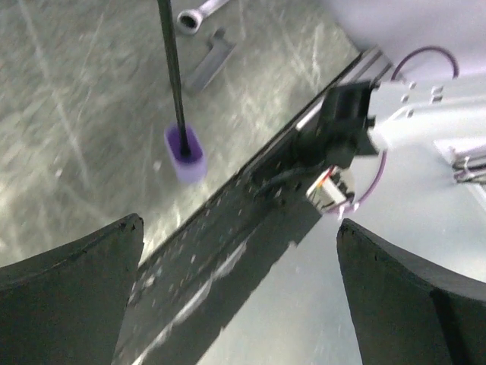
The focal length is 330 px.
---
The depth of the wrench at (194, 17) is 46.5 cm.
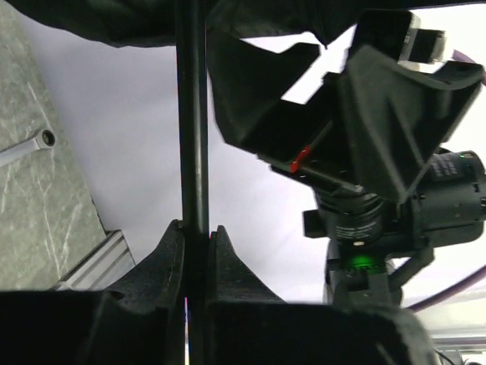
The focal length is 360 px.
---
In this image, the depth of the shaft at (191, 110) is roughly 11.1 cm.
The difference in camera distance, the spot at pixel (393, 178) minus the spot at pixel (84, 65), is -44.9 cm.
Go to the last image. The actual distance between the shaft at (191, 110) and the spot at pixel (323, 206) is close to 19.4 cm.
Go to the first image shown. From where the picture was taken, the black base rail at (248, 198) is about 44.3 cm away.
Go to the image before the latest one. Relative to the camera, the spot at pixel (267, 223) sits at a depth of 44.3 cm.
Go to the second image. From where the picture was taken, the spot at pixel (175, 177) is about 68.0 cm away.
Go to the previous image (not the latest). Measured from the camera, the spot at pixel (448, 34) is 52.7 cm away.
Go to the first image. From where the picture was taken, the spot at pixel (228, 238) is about 42.0 cm away.
